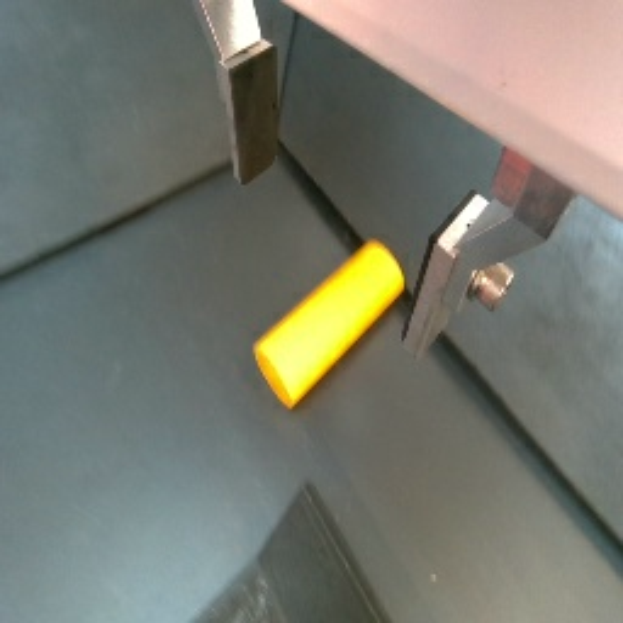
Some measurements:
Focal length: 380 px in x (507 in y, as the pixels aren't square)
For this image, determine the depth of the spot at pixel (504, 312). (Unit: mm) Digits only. 223
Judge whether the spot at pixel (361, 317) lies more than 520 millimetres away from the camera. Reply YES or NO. NO
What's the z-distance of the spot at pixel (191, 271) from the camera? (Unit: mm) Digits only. 267
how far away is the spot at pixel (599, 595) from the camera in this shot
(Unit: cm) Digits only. 18.6
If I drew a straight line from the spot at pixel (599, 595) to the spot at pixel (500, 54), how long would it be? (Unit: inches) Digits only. 8.5
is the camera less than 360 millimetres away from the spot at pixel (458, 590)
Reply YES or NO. YES
